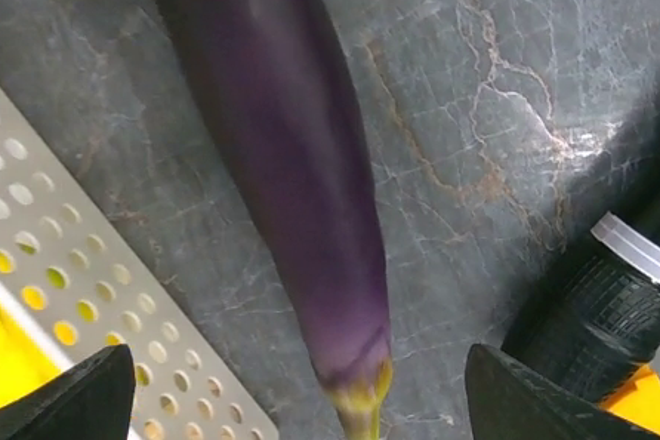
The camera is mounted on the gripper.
Where is the eggplant at <243, 11> left-right relative to the gripper fingers, and how far in centimetres? Leave out the unit. Positive means left.
1.5
After a 20 cm push forward along its pointing axis, is the end effector still shy of the eggplant at <243, 11>?
No
